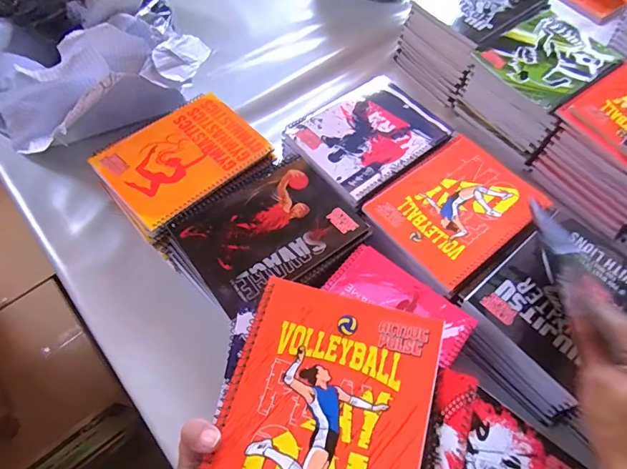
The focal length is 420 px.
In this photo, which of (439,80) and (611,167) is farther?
(439,80)

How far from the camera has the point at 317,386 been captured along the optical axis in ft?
1.05

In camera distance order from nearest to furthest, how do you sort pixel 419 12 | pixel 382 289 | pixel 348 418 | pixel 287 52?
pixel 348 418 < pixel 382 289 < pixel 419 12 < pixel 287 52

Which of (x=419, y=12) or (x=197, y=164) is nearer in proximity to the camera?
(x=197, y=164)

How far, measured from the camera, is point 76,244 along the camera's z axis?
58.4 cm

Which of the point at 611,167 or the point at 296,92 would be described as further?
the point at 296,92

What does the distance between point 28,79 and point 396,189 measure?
0.48m

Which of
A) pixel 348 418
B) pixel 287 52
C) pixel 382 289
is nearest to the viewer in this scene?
pixel 348 418

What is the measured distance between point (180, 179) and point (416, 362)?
0.37 metres

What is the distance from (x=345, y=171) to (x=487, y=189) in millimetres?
188

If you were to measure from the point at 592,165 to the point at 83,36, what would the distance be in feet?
2.33

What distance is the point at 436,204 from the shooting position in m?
0.54

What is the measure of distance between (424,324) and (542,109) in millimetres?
438

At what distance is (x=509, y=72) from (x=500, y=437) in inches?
19.82

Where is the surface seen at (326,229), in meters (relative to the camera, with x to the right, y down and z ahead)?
(0.015, -0.007, 0.511)

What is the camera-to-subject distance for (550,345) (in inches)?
17.77

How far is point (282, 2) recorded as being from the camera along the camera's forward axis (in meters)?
0.87

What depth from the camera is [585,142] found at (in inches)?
23.00

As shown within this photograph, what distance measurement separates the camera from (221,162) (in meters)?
0.56

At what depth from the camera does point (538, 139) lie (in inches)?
24.67

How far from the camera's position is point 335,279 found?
48.3cm

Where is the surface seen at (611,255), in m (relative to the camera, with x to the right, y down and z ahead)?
(0.362, 0.026, 0.508)

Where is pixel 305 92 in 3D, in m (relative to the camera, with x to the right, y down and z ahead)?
(-0.015, -0.255, 0.750)
